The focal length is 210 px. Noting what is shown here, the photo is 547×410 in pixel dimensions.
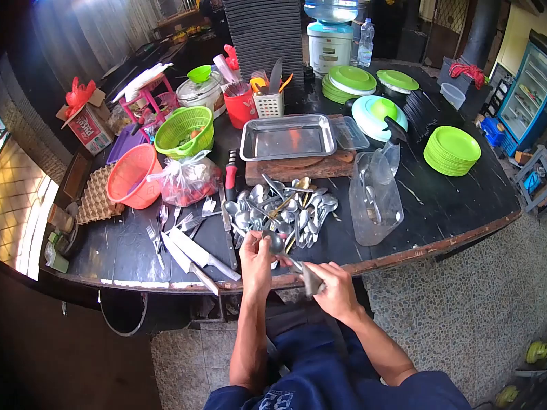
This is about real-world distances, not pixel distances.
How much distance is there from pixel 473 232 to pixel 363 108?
63.0 centimetres

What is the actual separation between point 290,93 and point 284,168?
0.397m

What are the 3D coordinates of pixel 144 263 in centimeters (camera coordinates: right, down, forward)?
(-44.7, 19.8, 60.2)

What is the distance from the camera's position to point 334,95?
82.0 cm

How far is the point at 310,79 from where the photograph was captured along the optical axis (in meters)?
0.926

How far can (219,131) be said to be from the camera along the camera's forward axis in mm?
878

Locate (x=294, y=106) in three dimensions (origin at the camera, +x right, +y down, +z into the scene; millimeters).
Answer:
(87, -443, 866)

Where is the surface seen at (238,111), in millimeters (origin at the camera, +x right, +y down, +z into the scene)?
(-139, -358, 747)

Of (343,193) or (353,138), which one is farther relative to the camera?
(353,138)

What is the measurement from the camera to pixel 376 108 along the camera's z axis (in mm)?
661

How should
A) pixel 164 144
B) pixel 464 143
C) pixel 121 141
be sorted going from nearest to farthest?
pixel 464 143 → pixel 164 144 → pixel 121 141

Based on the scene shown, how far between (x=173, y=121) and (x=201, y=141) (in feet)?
0.808

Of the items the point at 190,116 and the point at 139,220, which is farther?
the point at 190,116

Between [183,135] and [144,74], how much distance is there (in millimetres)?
323

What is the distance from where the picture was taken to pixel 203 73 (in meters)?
0.754

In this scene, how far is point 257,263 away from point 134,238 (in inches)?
22.53

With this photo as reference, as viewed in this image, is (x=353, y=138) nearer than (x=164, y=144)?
Yes

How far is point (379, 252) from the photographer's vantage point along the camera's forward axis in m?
0.527

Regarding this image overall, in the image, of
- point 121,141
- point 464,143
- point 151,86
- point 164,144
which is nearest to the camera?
point 464,143

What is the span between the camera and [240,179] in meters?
0.693

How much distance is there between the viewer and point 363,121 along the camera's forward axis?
708 millimetres

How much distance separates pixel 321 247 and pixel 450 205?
495 mm

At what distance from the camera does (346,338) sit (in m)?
0.421
